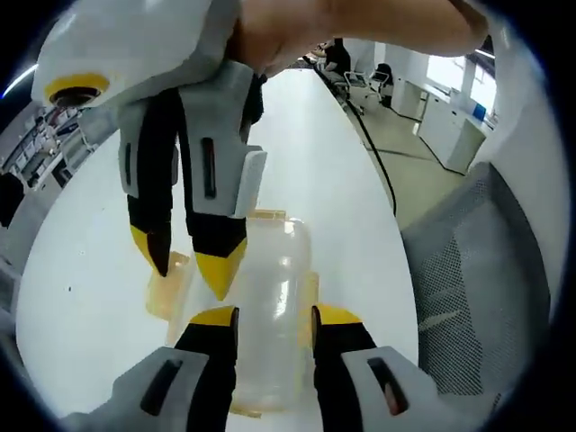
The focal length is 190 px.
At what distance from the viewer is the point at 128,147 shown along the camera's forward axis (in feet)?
0.256

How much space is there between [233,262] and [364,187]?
0.919 ft

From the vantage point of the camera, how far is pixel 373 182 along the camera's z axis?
0.319m

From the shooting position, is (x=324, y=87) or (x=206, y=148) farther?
(x=324, y=87)

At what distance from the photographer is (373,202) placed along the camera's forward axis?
289 mm

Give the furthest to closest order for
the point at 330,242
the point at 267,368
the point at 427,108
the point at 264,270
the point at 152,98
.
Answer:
the point at 427,108, the point at 330,242, the point at 264,270, the point at 267,368, the point at 152,98

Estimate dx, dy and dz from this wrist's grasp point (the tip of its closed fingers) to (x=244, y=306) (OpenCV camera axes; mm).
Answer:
(-42, 48, 70)

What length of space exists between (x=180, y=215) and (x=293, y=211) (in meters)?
0.183

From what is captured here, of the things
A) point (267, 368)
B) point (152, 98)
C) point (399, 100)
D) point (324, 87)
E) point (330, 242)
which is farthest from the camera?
point (399, 100)

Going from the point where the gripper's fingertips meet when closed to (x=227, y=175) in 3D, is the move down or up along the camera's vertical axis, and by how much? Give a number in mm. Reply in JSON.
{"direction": "up", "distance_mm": 68}

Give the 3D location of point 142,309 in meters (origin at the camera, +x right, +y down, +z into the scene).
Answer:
(-0.189, 0.121, 0.180)

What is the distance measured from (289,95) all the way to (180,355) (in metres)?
0.811

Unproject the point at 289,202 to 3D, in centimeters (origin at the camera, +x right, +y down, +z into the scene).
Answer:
(0.7, -2.3, 28.9)

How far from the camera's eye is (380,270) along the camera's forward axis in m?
0.216

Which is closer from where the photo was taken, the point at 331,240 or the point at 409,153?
the point at 331,240

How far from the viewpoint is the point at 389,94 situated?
8.659ft

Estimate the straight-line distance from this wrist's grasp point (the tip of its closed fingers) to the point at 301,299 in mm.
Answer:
88

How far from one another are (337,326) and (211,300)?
0.164m

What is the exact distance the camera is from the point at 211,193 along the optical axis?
0.258ft

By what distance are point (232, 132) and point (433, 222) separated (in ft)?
0.861

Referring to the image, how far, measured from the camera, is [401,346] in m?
0.151

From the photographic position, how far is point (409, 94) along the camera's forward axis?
6.856 feet

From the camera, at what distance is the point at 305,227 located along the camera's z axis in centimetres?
26.0

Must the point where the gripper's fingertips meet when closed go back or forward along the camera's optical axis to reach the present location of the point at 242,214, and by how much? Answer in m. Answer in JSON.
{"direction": "back", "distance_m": 0.041}

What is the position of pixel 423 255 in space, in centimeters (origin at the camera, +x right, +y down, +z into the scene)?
(19.8, 5.3, 21.5)

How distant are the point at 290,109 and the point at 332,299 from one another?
0.560 metres

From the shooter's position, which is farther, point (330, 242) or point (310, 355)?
point (330, 242)
